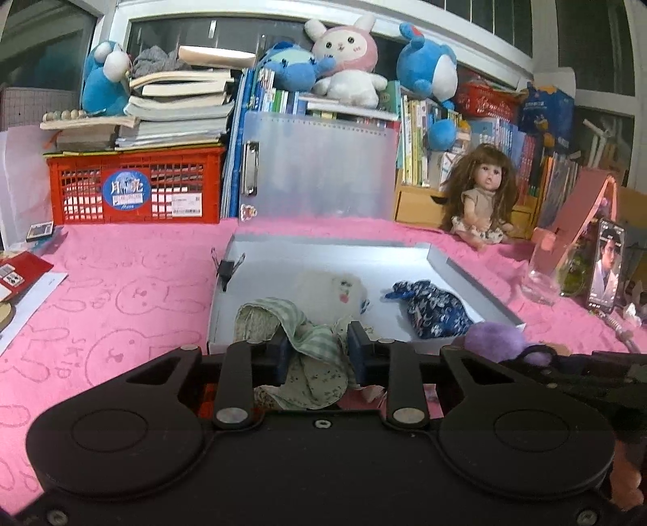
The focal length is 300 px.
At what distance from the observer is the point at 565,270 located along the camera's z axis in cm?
41.2

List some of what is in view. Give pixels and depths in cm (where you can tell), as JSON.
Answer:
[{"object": "shallow white box", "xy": [465, 271]}, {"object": "dark blue patterned pouch", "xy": [433, 310], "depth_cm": 27.6}, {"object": "white fluffy plush", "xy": [332, 289], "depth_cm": 27.3}]

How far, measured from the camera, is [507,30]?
2.572 ft

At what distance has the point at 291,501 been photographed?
0.04m

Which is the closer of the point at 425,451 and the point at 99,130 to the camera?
the point at 425,451

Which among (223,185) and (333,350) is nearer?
(333,350)

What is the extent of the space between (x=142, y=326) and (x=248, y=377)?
0.23 meters

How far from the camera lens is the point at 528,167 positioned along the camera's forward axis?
746mm

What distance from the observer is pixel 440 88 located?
63.7 cm

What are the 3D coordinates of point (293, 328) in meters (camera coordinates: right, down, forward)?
(-0.013, 0.033, 0.134)

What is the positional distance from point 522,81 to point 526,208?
1.653ft

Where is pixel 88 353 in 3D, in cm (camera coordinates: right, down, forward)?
(-20.0, 8.4, 19.1)

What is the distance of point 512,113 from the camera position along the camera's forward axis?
0.71 metres

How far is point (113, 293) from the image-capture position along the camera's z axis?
0.28 metres

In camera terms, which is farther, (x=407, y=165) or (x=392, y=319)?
(x=407, y=165)

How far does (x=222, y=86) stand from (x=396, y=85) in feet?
1.26

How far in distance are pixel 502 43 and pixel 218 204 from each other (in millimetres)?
1042

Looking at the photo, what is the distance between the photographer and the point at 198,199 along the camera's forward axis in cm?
52.1
